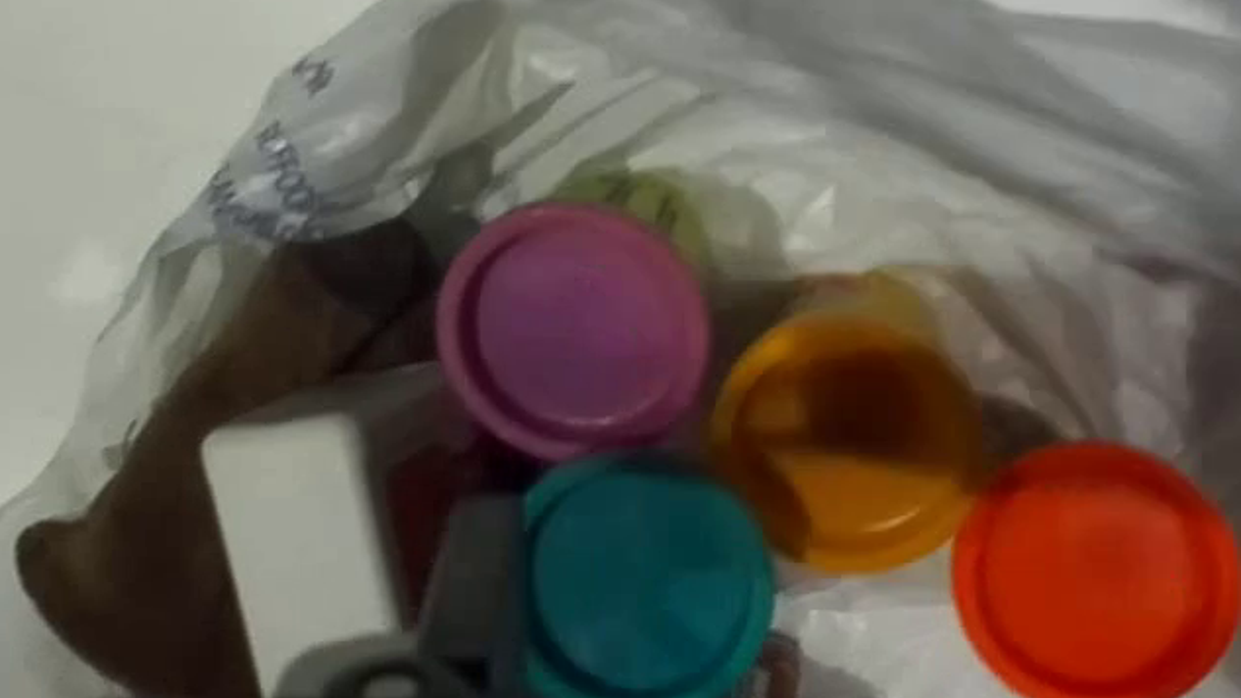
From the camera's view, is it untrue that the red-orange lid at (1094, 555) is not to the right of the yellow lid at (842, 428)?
yes
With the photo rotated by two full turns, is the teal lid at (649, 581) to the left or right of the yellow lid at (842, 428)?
left
